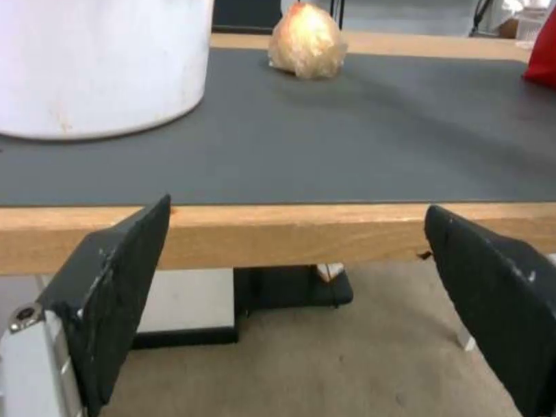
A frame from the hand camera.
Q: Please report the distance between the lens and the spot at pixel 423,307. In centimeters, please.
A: 133.8
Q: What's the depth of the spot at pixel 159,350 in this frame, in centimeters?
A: 109.1
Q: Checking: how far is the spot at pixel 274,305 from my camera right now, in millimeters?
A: 1245
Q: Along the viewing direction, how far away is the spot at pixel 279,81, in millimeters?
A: 398
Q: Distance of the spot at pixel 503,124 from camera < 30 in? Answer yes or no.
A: yes
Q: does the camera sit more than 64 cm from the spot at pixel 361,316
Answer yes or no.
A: yes
